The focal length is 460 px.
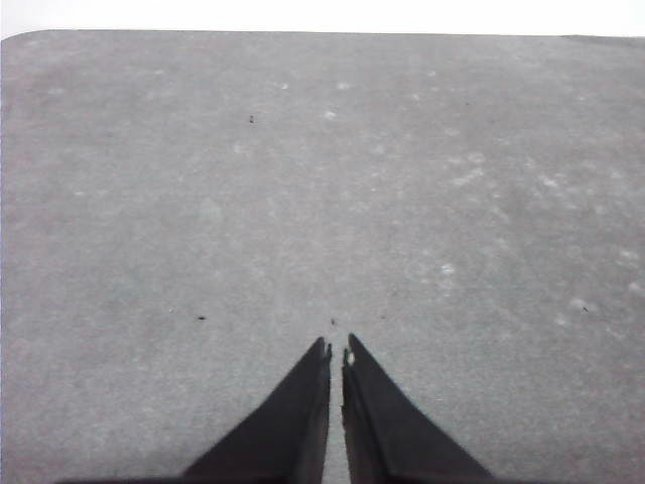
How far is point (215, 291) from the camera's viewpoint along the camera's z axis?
0.899 feet

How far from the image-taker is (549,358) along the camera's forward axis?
0.806ft

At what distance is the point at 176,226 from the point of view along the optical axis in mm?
321

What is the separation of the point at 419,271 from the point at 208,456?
233 mm

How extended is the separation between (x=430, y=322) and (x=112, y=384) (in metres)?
0.169

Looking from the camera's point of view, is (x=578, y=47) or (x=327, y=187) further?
(x=578, y=47)

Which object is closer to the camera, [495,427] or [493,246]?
[495,427]

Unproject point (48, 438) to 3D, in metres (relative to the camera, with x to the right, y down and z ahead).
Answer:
(-0.127, 0.087, 0.203)

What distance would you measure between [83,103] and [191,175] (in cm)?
18.9

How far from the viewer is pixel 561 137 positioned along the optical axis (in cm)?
44.2

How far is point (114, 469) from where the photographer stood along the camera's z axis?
194 mm

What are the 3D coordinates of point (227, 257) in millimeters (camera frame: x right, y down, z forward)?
(-70, 11, 298)

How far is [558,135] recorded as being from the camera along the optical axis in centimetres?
44.6

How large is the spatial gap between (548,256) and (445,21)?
1.625 ft

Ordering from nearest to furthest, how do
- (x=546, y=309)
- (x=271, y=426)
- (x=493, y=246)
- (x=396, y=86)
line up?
(x=271, y=426)
(x=546, y=309)
(x=493, y=246)
(x=396, y=86)

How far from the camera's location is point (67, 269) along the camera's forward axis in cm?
28.4

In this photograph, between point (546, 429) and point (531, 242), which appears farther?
point (531, 242)

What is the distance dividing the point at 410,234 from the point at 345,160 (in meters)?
0.109

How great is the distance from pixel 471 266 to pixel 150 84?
40.7cm

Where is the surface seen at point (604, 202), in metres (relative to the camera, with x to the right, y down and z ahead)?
(0.210, -0.031, 0.360)

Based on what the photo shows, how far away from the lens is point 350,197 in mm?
356

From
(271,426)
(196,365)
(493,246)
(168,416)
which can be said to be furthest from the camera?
(493,246)

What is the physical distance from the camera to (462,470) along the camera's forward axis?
7.0cm
